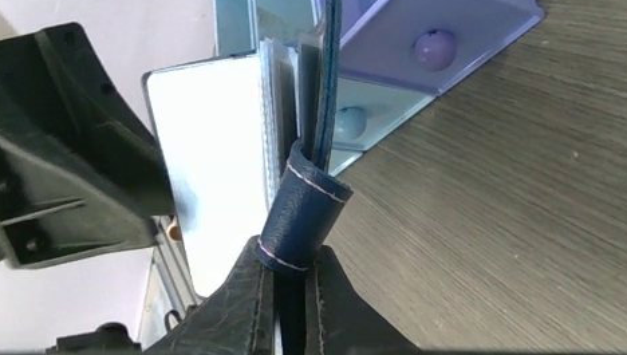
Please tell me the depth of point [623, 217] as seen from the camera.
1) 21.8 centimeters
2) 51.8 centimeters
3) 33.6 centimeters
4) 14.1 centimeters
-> 1) 21.8 centimeters
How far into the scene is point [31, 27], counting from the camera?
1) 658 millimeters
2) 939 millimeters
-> 1) 658 millimeters
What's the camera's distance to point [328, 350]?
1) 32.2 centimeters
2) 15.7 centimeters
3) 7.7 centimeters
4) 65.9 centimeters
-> 3) 7.7 centimeters
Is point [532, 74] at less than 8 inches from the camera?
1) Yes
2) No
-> 2) No
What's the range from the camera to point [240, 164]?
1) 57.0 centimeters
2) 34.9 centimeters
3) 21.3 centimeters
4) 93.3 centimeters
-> 3) 21.3 centimeters
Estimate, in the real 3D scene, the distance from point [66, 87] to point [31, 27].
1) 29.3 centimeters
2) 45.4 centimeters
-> 2) 45.4 centimeters
